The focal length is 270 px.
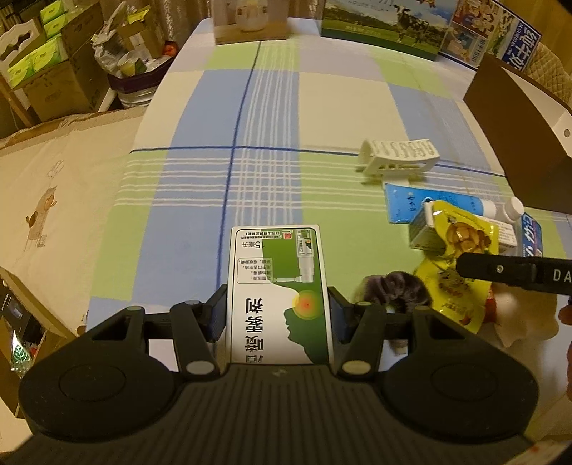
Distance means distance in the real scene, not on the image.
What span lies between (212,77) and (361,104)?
0.219m

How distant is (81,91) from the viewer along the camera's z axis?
25.99 inches

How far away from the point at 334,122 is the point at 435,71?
347mm

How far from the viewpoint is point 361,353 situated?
0.218 ft

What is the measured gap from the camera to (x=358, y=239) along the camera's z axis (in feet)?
0.774

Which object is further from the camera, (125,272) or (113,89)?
(113,89)

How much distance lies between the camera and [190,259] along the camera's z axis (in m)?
0.218

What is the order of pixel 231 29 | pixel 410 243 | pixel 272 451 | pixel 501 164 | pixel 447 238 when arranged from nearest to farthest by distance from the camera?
pixel 272 451
pixel 447 238
pixel 410 243
pixel 501 164
pixel 231 29

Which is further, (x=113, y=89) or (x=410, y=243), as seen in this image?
(x=113, y=89)

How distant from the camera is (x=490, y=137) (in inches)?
12.66

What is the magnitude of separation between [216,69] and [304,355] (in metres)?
0.402

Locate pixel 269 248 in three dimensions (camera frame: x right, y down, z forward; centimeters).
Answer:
(-0.6, 1.2, 15.3)

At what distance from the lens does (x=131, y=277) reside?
0.205m

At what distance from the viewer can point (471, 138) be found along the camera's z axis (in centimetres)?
32.4

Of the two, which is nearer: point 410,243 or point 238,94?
point 410,243

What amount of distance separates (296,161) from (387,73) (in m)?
0.286

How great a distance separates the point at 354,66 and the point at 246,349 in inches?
17.63

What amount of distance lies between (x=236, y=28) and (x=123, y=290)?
0.446 meters

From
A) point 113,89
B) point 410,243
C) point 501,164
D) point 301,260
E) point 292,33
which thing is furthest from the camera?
point 113,89

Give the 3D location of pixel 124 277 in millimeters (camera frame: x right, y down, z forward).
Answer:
(-137, 44, 205)

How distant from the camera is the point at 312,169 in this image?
271mm

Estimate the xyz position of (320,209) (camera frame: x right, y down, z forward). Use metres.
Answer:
(0.039, -0.017, 0.249)

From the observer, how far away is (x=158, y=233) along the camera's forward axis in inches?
8.96
